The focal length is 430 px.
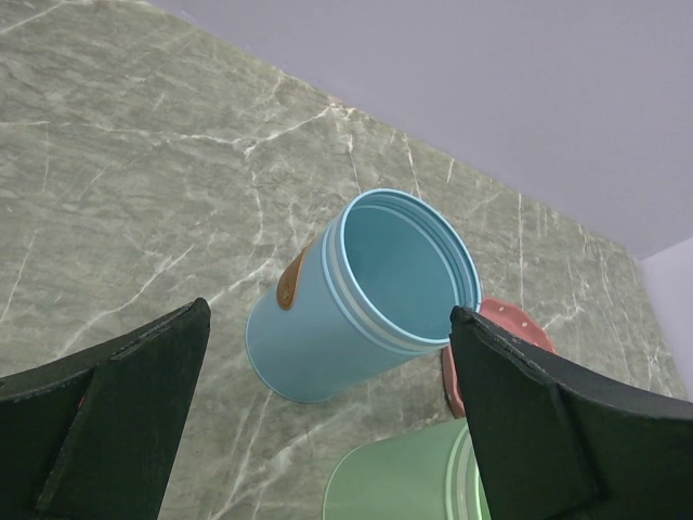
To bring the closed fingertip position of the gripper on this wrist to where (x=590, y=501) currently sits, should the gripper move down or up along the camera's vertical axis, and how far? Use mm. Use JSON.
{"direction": "down", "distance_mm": 20}

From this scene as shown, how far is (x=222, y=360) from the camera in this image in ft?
1.072

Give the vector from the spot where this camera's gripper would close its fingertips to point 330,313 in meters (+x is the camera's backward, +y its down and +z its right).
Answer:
(-0.097, 0.012, -0.002)

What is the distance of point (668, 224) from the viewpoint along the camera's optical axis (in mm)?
783

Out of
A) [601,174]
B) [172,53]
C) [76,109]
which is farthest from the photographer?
[601,174]

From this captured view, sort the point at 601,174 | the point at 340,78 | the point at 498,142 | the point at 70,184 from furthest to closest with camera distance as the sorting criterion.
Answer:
1. the point at 601,174
2. the point at 498,142
3. the point at 340,78
4. the point at 70,184

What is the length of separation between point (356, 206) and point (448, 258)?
0.080 metres

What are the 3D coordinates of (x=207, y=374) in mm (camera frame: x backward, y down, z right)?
(-316, 83, -103)

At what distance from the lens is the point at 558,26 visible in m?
0.490

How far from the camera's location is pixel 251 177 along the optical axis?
42.5cm

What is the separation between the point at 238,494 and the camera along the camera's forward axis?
0.952ft

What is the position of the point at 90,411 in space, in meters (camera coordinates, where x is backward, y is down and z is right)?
(-0.082, 0.029, -0.049)

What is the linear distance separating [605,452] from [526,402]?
2.7cm

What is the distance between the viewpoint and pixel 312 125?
20.11 inches

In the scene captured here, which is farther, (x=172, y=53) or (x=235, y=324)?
(x=172, y=53)

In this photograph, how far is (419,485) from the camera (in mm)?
237

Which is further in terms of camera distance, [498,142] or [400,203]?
[498,142]

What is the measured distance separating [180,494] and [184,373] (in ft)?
0.641

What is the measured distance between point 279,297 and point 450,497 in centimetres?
16.0

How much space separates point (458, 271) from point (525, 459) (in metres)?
0.213

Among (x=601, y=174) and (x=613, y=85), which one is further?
(x=601, y=174)

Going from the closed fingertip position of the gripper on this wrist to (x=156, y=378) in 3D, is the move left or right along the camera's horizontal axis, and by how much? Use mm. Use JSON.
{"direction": "left", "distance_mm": 43}

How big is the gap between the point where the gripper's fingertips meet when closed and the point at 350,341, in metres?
0.104

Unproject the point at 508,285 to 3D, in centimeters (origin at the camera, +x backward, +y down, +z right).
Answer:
(-56.9, 3.1, 22.0)

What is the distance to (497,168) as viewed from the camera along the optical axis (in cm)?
67.4

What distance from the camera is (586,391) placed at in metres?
0.076

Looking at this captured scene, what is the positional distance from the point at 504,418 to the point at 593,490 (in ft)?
0.113
